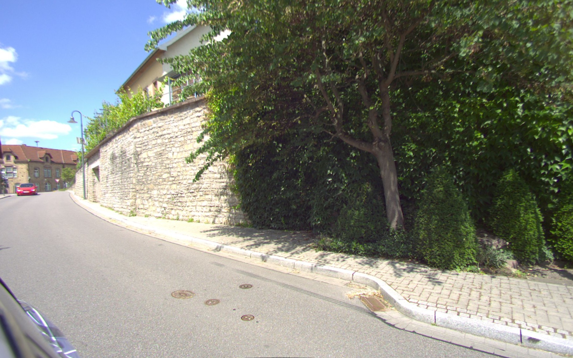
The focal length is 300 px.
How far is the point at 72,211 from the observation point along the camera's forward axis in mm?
17158

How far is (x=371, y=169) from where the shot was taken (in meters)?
6.23

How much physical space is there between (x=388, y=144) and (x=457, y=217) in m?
1.68

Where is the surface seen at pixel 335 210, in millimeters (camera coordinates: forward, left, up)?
(6388, -1146, -674)

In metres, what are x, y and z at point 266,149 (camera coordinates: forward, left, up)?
(8.00, 0.42, 0.73)

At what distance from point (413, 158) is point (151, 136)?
31.3 feet

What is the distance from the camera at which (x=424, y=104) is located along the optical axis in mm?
6469

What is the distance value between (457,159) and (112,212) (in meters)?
14.8

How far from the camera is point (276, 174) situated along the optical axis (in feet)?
26.3

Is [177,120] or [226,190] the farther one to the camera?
[177,120]

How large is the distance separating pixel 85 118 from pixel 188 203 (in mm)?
17522

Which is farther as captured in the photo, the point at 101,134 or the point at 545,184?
the point at 101,134

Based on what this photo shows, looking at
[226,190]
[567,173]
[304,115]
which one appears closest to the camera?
[567,173]

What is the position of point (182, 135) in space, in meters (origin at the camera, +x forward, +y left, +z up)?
(10.51, 3.51, 1.45)

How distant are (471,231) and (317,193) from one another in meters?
3.57

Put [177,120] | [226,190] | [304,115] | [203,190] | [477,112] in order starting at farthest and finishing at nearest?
[177,120] > [203,190] > [226,190] > [304,115] > [477,112]

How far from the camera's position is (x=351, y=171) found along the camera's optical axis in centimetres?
634

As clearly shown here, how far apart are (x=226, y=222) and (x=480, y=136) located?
22.3ft

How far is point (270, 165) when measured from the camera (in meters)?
8.10

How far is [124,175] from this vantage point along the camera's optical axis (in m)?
13.3

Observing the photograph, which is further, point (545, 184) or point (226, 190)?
point (226, 190)

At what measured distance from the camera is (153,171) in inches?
456

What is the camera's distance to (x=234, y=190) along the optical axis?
29.2 ft
